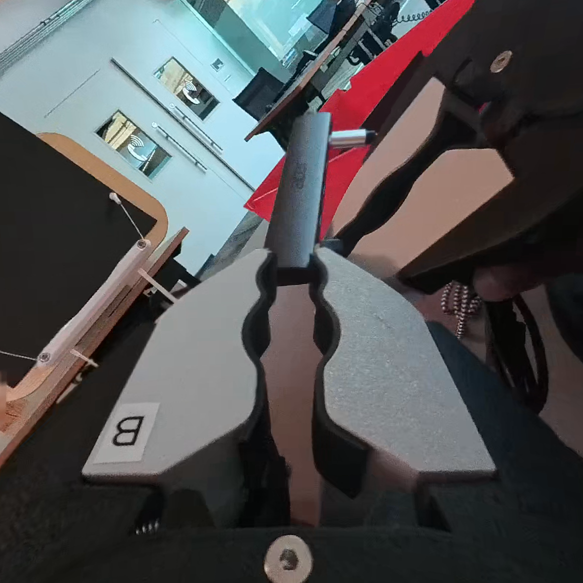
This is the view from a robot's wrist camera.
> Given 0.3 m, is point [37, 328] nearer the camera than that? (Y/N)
N.
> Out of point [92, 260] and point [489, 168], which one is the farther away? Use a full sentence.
Measured from the camera, the farther of point [92, 260] and point [489, 168] is point [92, 260].
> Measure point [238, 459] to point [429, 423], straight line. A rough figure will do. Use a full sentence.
A string stretched from point [238, 459] to point [429, 423] would measure 0.04 m.
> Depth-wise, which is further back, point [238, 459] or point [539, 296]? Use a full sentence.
Ranking point [238, 459] and point [539, 296] by depth, the farther comes out as point [539, 296].
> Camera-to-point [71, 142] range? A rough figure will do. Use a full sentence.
From where the picture was taken, point [71, 142] is about 0.59 m away.
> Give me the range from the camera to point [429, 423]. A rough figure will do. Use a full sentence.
From the look of it, point [429, 423] is 0.07 m from the camera.
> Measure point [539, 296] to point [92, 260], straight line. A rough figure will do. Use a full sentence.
Taking depth into account, point [539, 296] and point [92, 260] are 0.54 m apart.
